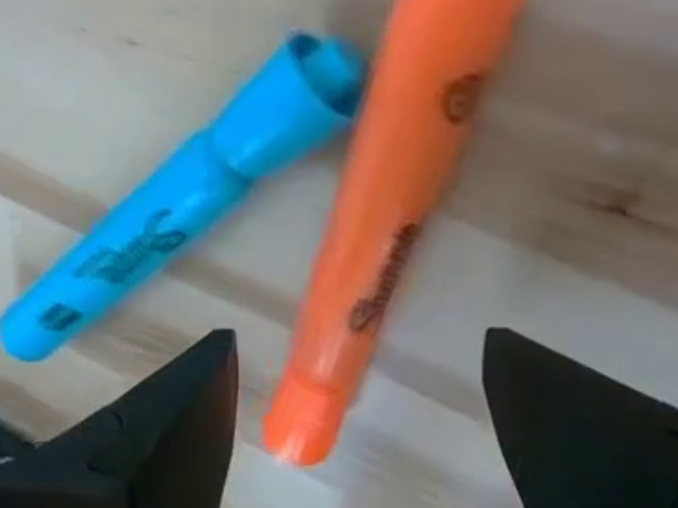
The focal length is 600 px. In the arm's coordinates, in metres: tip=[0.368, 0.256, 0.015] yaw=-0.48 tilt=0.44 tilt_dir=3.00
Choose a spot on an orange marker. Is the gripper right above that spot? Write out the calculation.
Orange marker: at (403, 187)
Going straight down, the gripper lands at: (375, 323)
Error right in the picture ≈ 0.003 m
Error up in the picture ≈ 0.029 m
Picture right, in the arm's axes = (cos(yaw), sin(yaw)) = (cos(-0.48), sin(-0.48)) = (0.887, -0.462)
Picture up, in the arm's axes = (-sin(yaw), cos(yaw)) = (0.462, 0.887)
Move = error right × picture right + error up × picture up = 0.003 × (0.887, -0.462) + 0.029 × (0.462, 0.887) = (0.016, 0.024) m
Target = tip + move = (0.368, 0.256) + (0.016, 0.024) = (0.384, 0.280) m
Distance to move = √(0.016² + 0.024²) = 0.029 m
Lined up (within 0.02 m)? 0.029 ≥ 0.02, so no
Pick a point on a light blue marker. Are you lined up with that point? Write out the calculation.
Light blue marker: at (172, 224)
Going straight down, the gripper lands at: (375, 323)
Error right in the picture ≈ -0.042 m
Error up in the picture ≈ 0.014 m
Picture right, in the arm's axes = (cos(yaw), sin(yaw)) = (cos(-0.48), sin(-0.48)) = (0.887, -0.462)
Picture up, in the arm's axes = (-sin(yaw), cos(yaw)) = (0.462, 0.887)
Move = error right × picture right + error up × picture up = -0.042 × (0.887, -0.462) + 0.014 × (0.462, 0.887) = (-0.031, 0.032) m
Target = tip + move = (0.368, 0.256) + (-0.031, 0.032) = (0.337, 0.288) m
Distance to move = √((-0.031)² + 0.032²) = 0.045 m
Lined up (within 0.02 m)? 0.045 ≥ 0.02, so no
